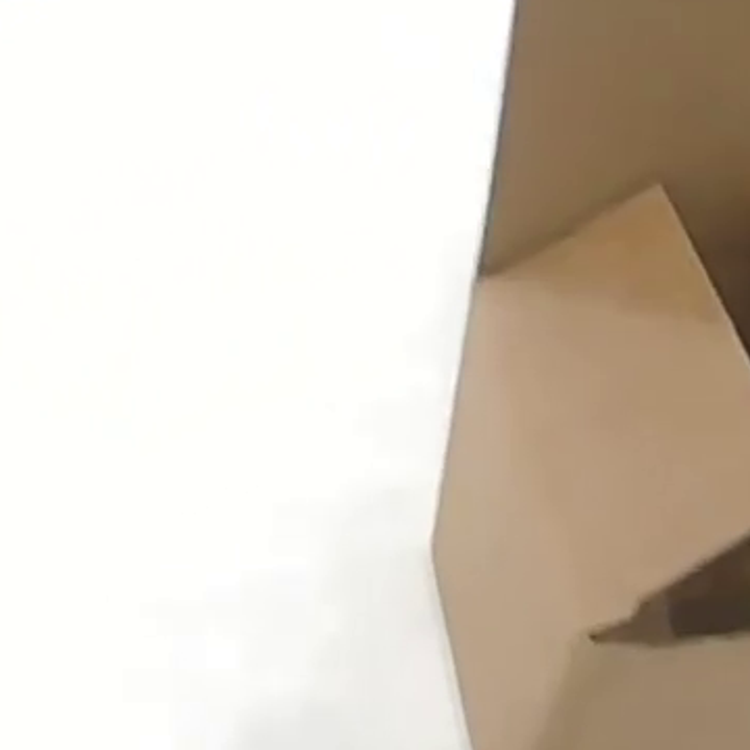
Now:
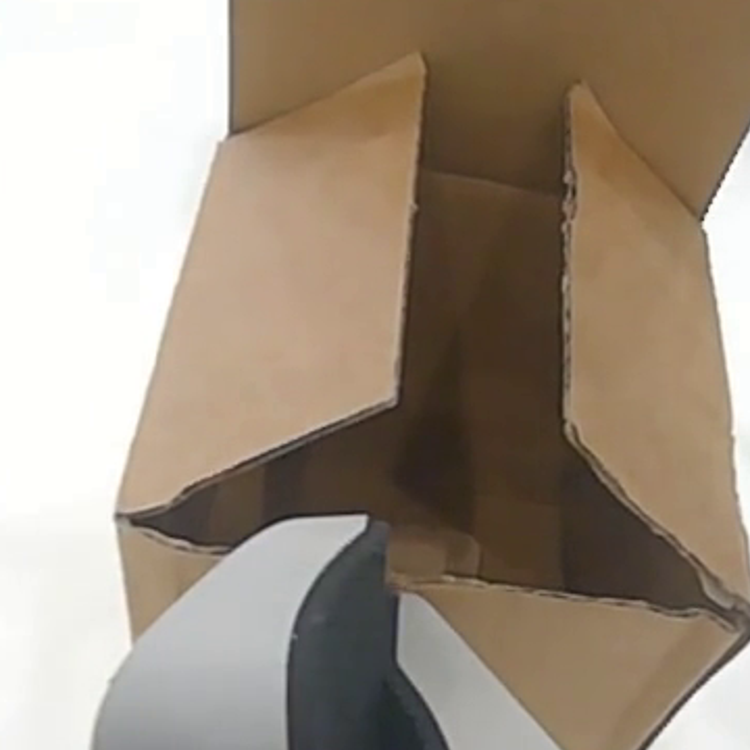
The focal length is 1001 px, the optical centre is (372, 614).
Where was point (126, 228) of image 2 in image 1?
[400, 254]
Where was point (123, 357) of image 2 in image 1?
[394, 362]
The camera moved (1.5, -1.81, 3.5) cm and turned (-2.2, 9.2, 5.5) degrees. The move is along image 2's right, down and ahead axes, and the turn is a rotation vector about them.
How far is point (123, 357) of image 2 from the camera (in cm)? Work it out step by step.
In image 1: (394, 362)
Lens distortion: small
Corrected for the turn = (394, 362) rotated by (2.2, -9.2, -5.5) degrees = (205, 324)
Shift in x = 205 - 123 = 82 px
Pixels from centre = 205 - 372 = -167 px
Depth = (focal length * move right - pixels from centre * move ahead) / shift = (1001 * 1.5 - (-167) * 3.5) / 82 = (1501.5 - (-584.5)) / 82 = 2086 / 82 = 25.4 cm
